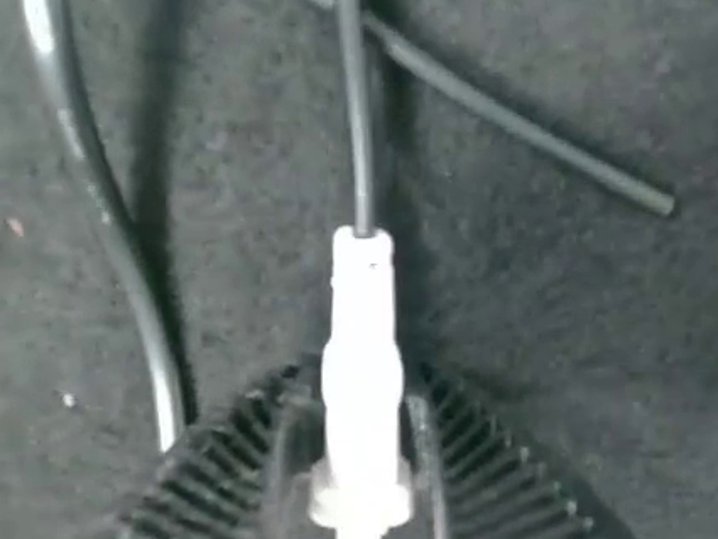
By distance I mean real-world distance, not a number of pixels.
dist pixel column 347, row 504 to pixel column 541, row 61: 3 in
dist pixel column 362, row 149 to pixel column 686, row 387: 2 in
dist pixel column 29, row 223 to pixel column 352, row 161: 2 in
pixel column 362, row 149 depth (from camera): 4 in
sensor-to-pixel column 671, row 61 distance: 4 in
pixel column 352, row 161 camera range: 4 in
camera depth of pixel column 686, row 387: 4 in
